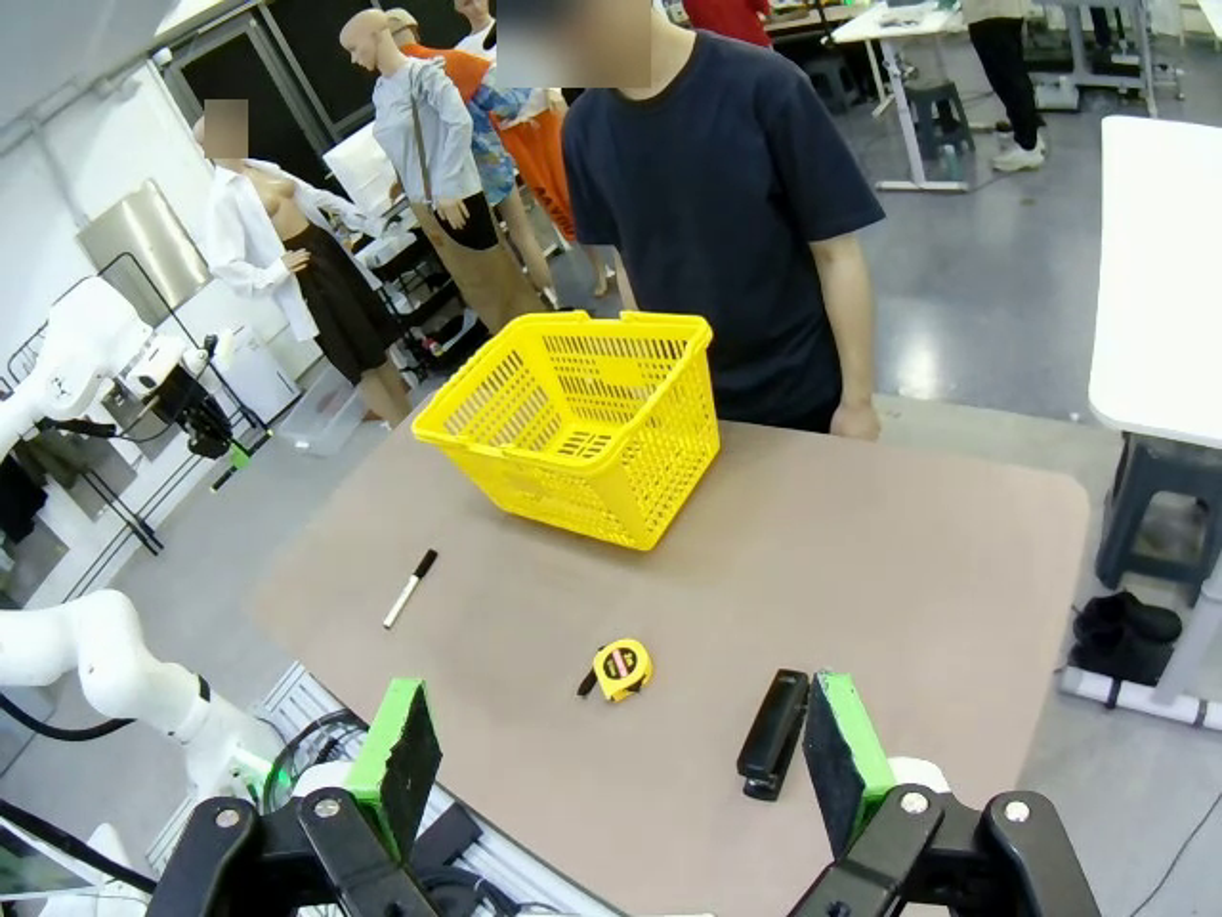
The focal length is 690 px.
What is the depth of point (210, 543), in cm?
324.9
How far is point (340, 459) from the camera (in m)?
3.27
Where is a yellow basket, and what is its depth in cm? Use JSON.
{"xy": [579, 419], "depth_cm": 106.0}
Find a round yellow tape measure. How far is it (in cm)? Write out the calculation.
Position in the image: (621, 669)
Opposite edges: (607, 696), (637, 640)
Span in pixels = √((637 - 607)² + (696 - 640)²) = 64 px
True span ≈ 6.7 cm
Distance from the camera = focal length · true span / span in pixels = 690 · 6.7 / 64 = 72.2 cm
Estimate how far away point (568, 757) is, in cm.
67.1
